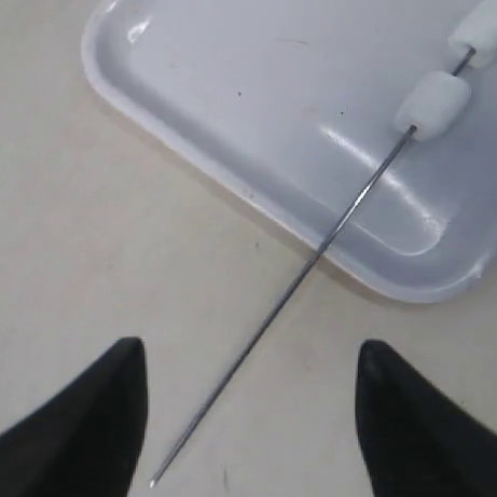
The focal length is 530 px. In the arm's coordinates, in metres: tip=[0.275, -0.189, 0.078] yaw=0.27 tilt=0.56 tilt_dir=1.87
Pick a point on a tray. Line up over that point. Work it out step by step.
Tray: at (228, 109)
Where the gripper would land: (256, 361)
Gap right in the picture ~ -0.012 m
Gap up in the picture ~ 0.106 m
Picture right, in the arm's axes = (cos(yaw), sin(yaw)) = (cos(0.27), sin(0.27)) = (0.964, 0.267)
Picture up, in the arm's axes = (-sin(yaw), cos(yaw)) = (-0.267, 0.964)
Move = gap right * picture right + gap up * picture up = -0.012 * (0.964, 0.267) + 0.106 * (-0.267, 0.964) = (-0.040, 0.099) m
Goal = tip + move = (0.275, -0.189) + (-0.040, 0.099) = (0.235, -0.090) m
Length of the move = sqrt((-0.040)**2 + 0.099**2) = 0.107 m
Lined up to begin with (within 0.02 m)? 0.107 >= 0.02, so no
